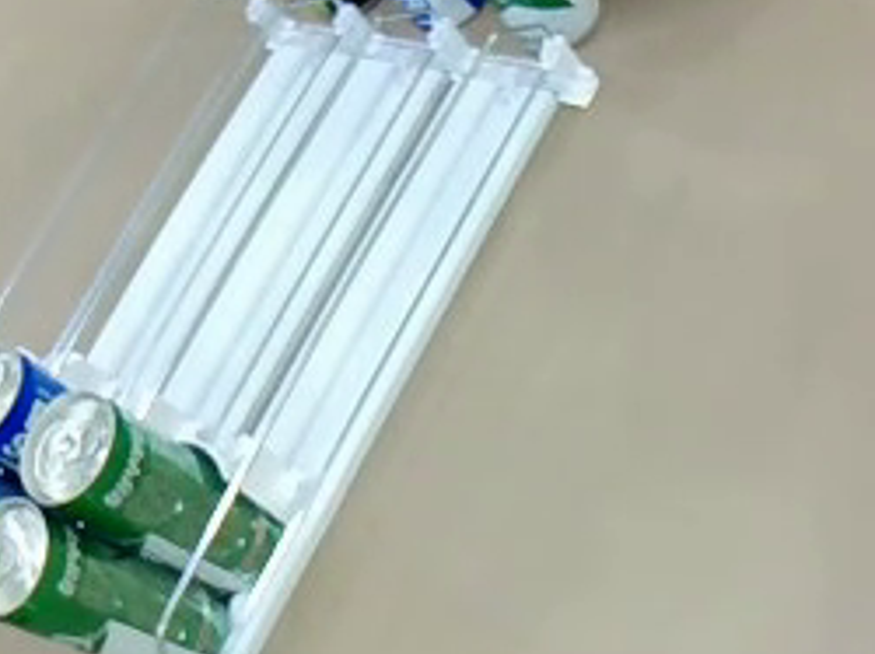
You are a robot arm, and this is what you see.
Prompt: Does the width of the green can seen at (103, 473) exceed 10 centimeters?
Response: No

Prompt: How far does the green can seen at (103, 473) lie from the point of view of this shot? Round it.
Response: That's 51 centimeters.

